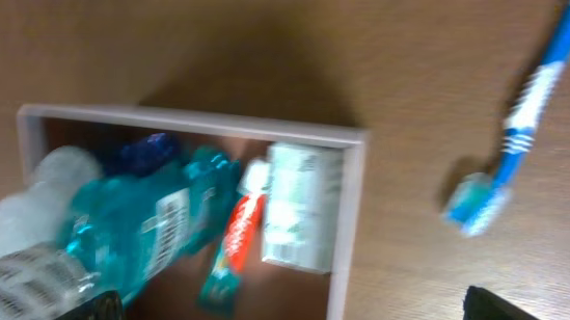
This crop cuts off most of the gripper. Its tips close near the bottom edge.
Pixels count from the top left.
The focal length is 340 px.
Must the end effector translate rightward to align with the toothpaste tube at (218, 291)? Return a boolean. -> false
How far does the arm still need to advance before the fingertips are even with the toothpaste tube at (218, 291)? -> roughly 14.8 centimetres
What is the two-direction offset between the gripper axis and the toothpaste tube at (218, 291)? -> left 5.7 centimetres / down 12.6 centimetres
